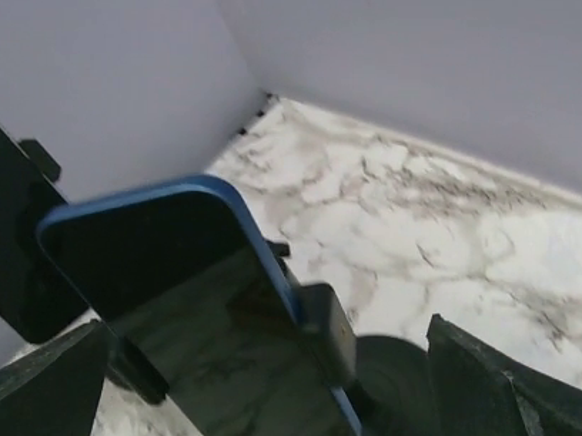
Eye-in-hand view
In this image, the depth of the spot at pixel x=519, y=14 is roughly 13 inches.
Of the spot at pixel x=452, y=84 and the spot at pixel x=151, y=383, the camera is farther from the spot at pixel x=452, y=84.
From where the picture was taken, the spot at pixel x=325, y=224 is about 19 inches away.
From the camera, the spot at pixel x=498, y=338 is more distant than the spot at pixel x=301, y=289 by 7 inches.
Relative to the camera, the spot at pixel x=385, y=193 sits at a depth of 19 inches.
